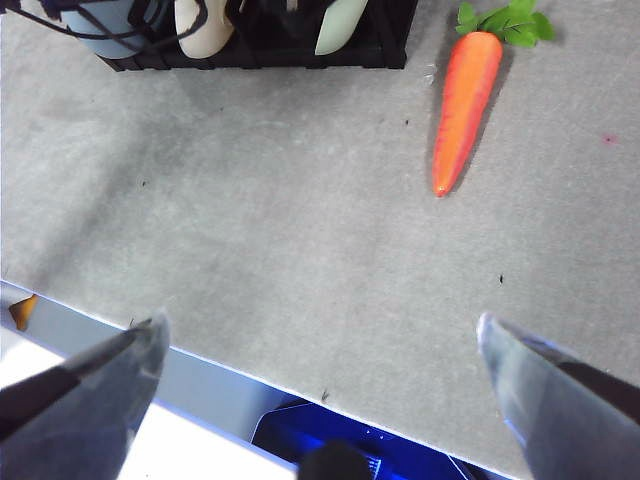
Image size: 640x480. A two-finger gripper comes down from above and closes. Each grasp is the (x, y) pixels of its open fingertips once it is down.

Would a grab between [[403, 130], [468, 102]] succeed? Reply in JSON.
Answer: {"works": false, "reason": "finger_hits_object"}

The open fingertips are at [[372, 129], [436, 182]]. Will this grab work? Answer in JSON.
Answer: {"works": false, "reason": "finger_hits_object"}

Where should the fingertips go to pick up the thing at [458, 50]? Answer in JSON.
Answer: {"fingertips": [[429, 119], [493, 129]]}

